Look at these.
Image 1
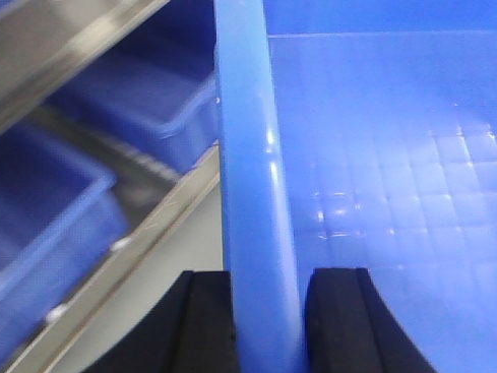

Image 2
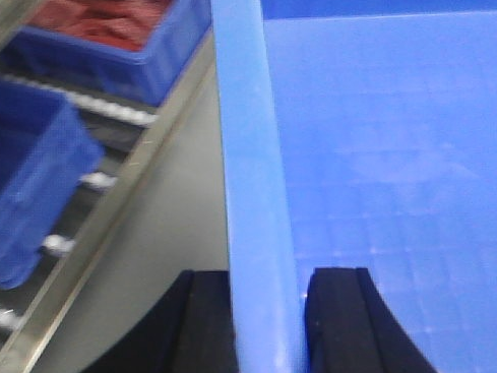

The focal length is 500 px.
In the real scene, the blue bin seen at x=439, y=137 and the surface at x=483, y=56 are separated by 7 centimeters, point to point.
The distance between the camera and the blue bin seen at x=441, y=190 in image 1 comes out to 30 centimeters.
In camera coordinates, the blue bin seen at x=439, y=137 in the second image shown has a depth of 31 centimeters.
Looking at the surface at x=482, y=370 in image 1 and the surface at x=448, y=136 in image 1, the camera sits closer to the surface at x=482, y=370 in image 1.
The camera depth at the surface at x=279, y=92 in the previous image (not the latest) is 33 centimeters.
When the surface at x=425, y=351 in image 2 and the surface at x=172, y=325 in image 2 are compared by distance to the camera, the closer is the surface at x=172, y=325 in image 2.
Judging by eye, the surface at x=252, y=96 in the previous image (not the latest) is 12 centimeters from the camera.
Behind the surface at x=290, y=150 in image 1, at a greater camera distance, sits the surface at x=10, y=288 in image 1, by 38 centimeters.
